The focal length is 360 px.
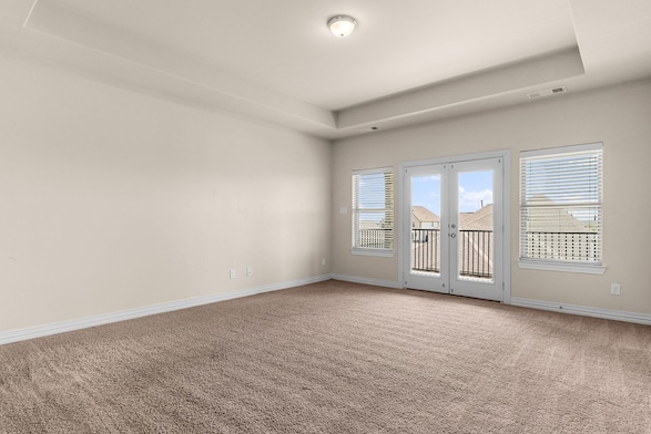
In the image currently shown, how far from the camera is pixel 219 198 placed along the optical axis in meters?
5.23

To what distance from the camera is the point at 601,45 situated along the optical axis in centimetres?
319

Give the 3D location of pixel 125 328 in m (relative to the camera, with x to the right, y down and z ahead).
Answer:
(-2.16, 1.21, 3.89)

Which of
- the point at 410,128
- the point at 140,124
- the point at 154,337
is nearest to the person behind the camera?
the point at 154,337

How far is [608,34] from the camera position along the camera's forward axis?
9.82ft

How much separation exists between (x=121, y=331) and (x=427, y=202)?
4.57m

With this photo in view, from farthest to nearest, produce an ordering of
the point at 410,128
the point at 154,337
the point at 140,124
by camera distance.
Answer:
1. the point at 410,128
2. the point at 140,124
3. the point at 154,337

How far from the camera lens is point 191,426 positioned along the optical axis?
6.63 feet

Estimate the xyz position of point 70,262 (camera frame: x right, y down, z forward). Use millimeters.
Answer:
(-2703, 488, 3829)

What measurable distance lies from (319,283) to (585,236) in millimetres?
4107

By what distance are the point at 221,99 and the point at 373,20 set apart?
7.79 feet

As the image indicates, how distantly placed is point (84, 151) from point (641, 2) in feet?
17.0

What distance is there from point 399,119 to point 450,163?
3.46 feet

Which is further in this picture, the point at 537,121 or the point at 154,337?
the point at 537,121

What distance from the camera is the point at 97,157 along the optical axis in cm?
404

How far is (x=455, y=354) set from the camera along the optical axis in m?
3.08

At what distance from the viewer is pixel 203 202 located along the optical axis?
16.6ft

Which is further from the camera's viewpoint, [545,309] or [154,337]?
[545,309]

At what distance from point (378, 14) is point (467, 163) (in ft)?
9.43

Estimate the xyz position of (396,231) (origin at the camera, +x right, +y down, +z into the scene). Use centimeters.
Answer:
(125, 26, 621)

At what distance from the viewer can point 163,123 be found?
4.61m

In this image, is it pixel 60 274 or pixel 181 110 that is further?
pixel 181 110

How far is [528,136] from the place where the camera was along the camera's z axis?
15.6ft
